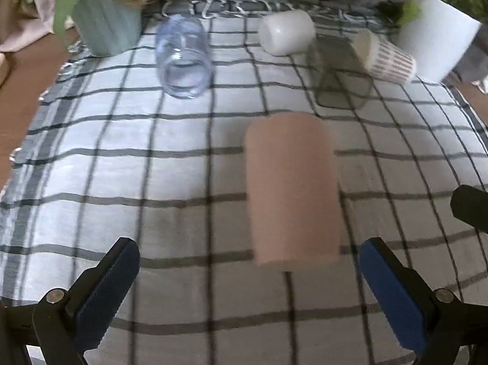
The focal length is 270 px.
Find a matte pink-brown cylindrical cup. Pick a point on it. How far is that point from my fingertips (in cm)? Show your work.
Where the fingertips would meet: pixel (248, 233), depth ≈ 13.1 cm
Matte pink-brown cylindrical cup: pixel (295, 214), depth ≈ 16.7 cm
Forward = object depth - fingertip depth = 16.7 - 13.1 = 3.6 cm
Right of the fingertips ≈ 2.9 cm
Down from the fingertips ≈ -0.2 cm
Total distance = √(forward² + right² + down²) = √(3.6² + 2.9² + (-0.2)²) = 4.6 cm
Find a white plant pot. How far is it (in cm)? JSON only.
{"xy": [440, 35], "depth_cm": 31.4}
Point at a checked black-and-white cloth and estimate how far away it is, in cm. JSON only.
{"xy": [214, 342], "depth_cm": 16.2}
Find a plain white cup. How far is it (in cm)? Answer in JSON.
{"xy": [287, 31], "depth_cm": 33.7}
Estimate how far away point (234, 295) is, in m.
0.186
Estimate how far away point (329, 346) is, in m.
0.162
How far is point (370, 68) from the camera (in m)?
0.334
